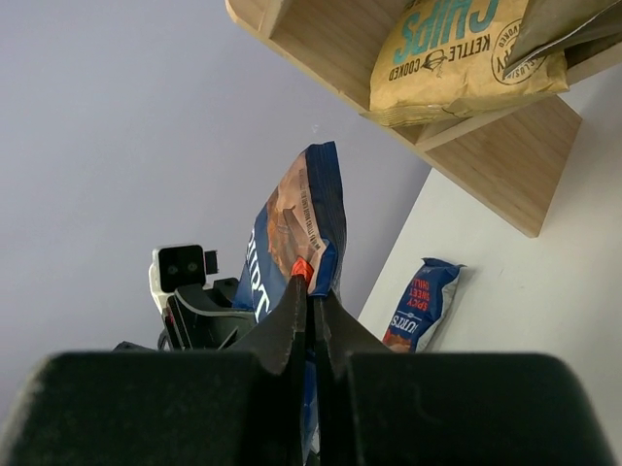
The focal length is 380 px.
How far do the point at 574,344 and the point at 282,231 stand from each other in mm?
368

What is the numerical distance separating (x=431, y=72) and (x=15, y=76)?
0.746m

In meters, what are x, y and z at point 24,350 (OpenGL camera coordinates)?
(-0.522, -0.205, -0.676)

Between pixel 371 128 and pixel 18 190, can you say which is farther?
pixel 371 128

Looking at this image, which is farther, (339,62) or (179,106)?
(179,106)

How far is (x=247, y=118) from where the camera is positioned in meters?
0.797

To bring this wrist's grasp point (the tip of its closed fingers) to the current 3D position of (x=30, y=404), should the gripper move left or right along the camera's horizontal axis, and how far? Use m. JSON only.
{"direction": "left", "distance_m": 0.022}

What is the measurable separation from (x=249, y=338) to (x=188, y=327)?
22.0 centimetres

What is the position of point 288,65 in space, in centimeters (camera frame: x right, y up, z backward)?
(-5.8, 37.5, -82.8)

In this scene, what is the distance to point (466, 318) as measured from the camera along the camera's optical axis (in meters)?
0.535

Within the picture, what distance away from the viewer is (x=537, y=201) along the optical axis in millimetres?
503

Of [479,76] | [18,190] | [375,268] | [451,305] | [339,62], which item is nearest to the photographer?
[479,76]

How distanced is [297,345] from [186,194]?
2.389ft

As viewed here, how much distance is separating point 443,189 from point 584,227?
0.358 m

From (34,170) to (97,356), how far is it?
824 millimetres

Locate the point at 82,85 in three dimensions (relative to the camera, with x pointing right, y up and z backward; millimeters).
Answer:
(-438, 285, -709)

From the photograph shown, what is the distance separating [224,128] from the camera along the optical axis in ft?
2.568

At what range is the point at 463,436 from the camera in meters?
0.030

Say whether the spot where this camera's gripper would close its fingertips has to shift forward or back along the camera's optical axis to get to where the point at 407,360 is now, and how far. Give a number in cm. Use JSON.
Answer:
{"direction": "back", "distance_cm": 11.5}

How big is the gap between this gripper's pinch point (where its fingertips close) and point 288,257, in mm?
16

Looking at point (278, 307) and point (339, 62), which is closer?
point (278, 307)

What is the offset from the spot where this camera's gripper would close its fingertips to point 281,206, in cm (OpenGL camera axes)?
(-1.4, 3.4, -2.9)

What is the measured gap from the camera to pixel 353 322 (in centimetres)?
9.8

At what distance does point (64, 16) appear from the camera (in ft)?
2.309

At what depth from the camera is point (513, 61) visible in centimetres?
24.1

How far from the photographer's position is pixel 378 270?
2.884 feet

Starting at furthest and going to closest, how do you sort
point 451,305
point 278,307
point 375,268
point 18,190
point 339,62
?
point 375,268
point 18,190
point 451,305
point 339,62
point 278,307
